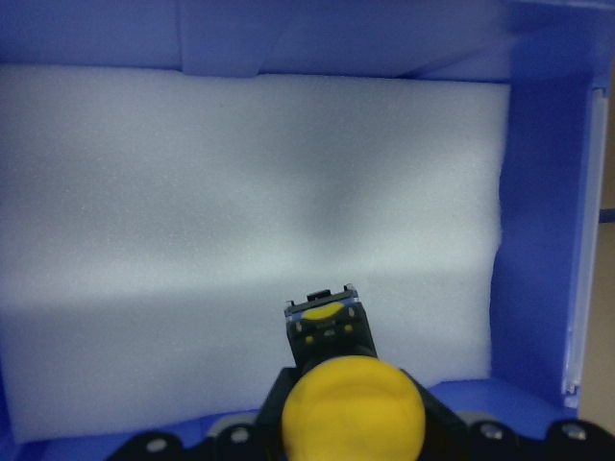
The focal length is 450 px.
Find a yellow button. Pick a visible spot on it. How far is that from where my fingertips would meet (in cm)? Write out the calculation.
Where the fingertips would meet: at (342, 391), depth ≈ 16.0 cm
Yellow button: at (356, 408), depth ≈ 11.9 cm
Forward = object depth − fingertip depth = 11.9 − 16.0 = -4.1 cm
Right of the fingertips ≈ 0.1 cm
Down from the fingertips ≈ -1.0 cm
Distance = √(forward² + right² + down²) = √((-4.1)² + 0.1² + (-1.0)²) = 4.2 cm
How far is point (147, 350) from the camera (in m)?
0.219
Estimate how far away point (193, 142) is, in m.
0.208
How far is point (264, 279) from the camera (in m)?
0.227
